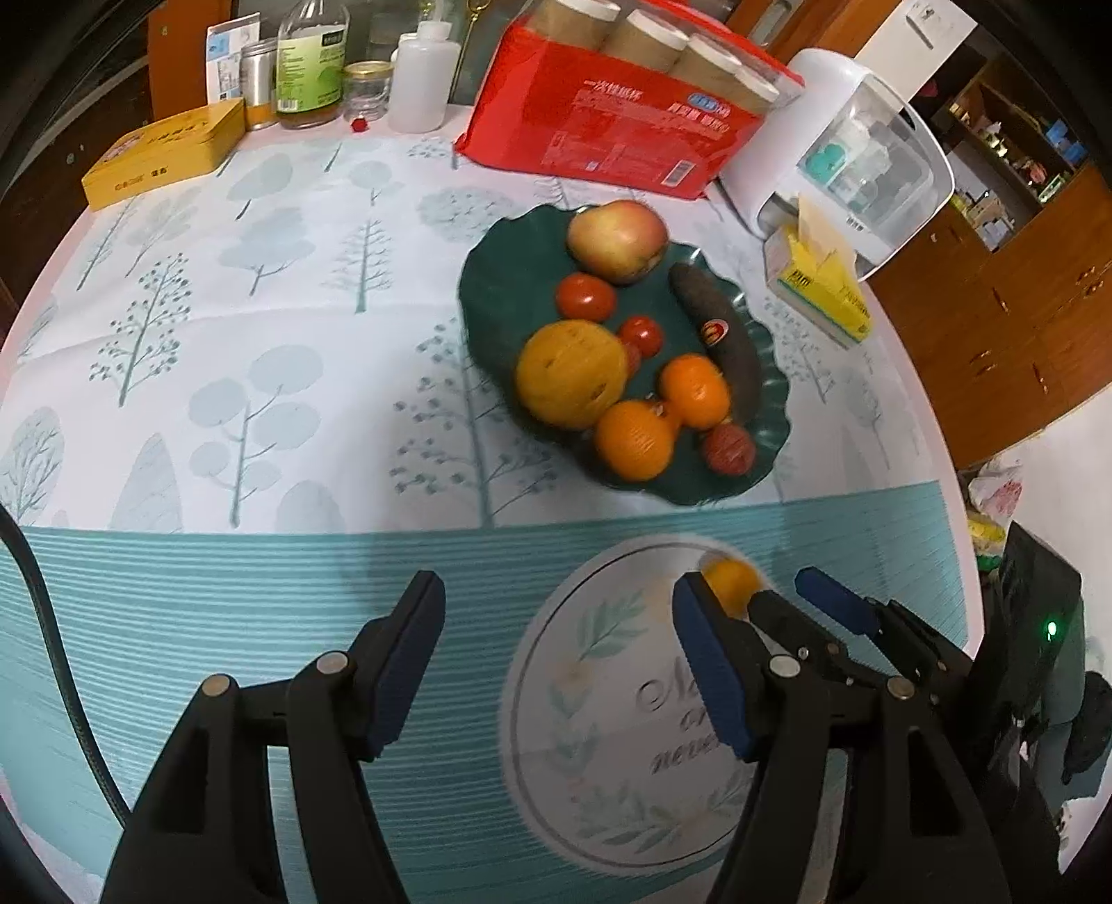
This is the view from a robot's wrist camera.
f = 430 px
will need to grip the small fruit at [569, 375], how wide is it
Use millimeters.
Answer:
54 millimeters.
What is the distance between the small fruit at [569, 375] and the green dish at [511, 274], measured point to point? Use millimeters.
Answer:
113 millimeters.
Which would the camera see as farther away: the small fruit at [569, 375] or the green dish?
Answer:
The green dish.
From this vantage point, how far off is the orange at [696, 390]? Use millimeters.
Answer:
231 millimeters.
